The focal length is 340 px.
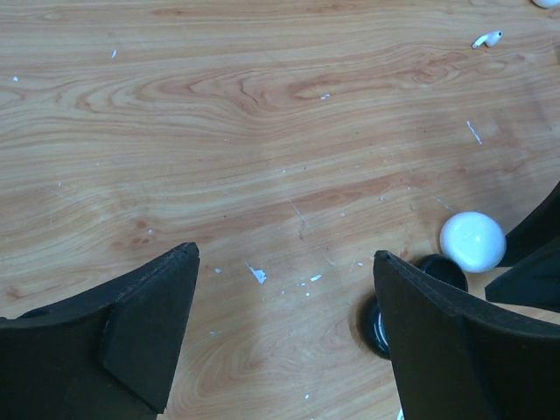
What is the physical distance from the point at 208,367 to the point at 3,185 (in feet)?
0.553

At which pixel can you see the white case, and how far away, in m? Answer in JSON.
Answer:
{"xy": [472, 241], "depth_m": 0.269}

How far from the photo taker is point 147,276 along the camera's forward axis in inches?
4.13

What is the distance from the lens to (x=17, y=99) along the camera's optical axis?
0.221 metres

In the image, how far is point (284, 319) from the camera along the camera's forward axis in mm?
234

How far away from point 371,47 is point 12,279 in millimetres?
332

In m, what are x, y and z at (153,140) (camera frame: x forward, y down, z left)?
(0.239, -0.051, 0.093)

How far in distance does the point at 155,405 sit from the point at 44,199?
167mm

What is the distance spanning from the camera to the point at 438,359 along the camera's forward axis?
0.084 metres

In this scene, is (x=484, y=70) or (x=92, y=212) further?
(x=484, y=70)

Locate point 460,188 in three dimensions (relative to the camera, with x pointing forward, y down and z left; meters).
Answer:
(0.307, -0.022, -0.158)

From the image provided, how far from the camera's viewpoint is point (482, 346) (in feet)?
0.216

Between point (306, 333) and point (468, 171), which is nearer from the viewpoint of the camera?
point (306, 333)

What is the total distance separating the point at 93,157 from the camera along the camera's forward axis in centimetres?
22.5

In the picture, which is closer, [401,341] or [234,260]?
[401,341]

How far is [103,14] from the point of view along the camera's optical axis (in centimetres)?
25.2

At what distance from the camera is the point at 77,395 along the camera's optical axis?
0.225 feet

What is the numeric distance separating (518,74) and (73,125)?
0.434 m
